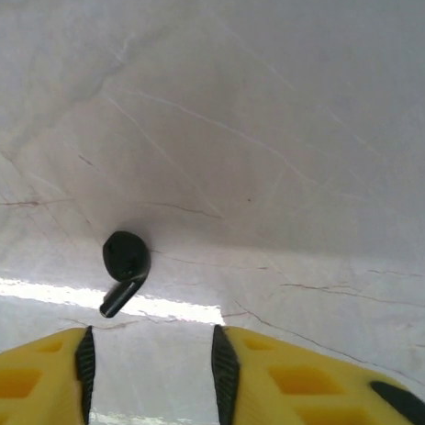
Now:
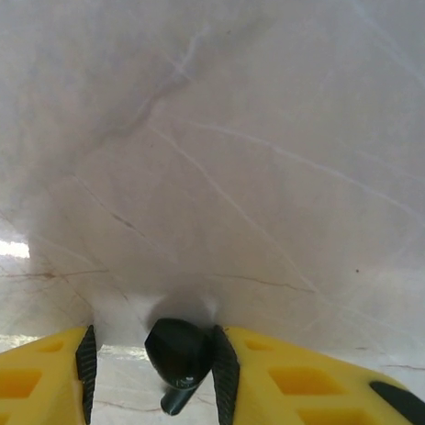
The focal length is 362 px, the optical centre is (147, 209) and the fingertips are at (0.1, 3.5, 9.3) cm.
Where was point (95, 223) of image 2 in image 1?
[67, 162]
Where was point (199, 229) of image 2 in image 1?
[136, 166]
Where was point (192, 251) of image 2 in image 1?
[132, 182]
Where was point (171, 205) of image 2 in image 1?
[116, 148]
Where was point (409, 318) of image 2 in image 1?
[293, 240]
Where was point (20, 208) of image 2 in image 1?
[18, 151]
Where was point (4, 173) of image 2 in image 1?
[10, 126]
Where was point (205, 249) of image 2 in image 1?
[140, 181]
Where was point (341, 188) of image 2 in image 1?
[227, 136]
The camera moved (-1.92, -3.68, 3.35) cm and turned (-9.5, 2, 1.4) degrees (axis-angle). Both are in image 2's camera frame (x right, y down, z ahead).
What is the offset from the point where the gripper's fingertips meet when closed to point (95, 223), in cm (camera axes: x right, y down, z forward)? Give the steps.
Match in image 1: (67, 162)
Lens distortion: small
With the camera's turn undone = (67, 162) rotated by (9.5, -2, -1.4) degrees = (49, 101)
Disparity in y = 101 - 223 = -122 px
Pixels from centre = 101 - 209 = -108 px
Depth = (focal length · move down - pixels from centre · move ahead) / disparity = (362 · (-3.68) - (-108) · 3.35) / (-122) = (-1332.16 - (-361.8)) / (-122) = -970.36 / (-122) = 8.0 cm
Right of the camera = (x - centre x) · depth / focal length = (95 - 147) · 8.0 / 362 = -1.1 cm
Down from the camera = (y - centre y) · depth / focal length = (223 - 209) · 8.0 / 362 = 0.3 cm
Offset = (right, down, depth) - fingertips = (-1.1, 0.3, 8.0) - (0.1, 3.5, 9.3) = (-1.2, -3.2, -1.3) cm
If I closed now, would that point be between the fingertips? no
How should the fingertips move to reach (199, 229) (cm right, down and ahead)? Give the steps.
Match in image 1: (136, 166)
Lens distortion: small
With the camera's turn undone = (136, 166) rotated by (9.5, -2, -1.4) degrees = (121, 104)
Disparity in y = 104 - 229 = -125 px
Pixels from centre = 104 - 209 = -105 px
Depth = (focal length · move down - pixels from centre · move ahead) / disparity = (362 · (-3.68) - (-105) · 3.35) / (-125) = (-1332.16 - (-351.75)) / (-125) = -980.41 / (-125) = 7.8 cm
Right of the camera = (x - centre x) · depth / focal length = (199 - 147) · 7.8 / 362 = 1.1 cm
Down from the camera = (y - centre y) · depth / focal length = (229 - 209) · 7.8 / 362 = 0.4 cm
Offset = (right, down, depth) - fingertips = (1.1, 0.4, 7.8) - (0.1, 3.5, 9.3) = (1.0, -3.1, -1.5) cm
If I closed now, would that point be between the fingertips? no
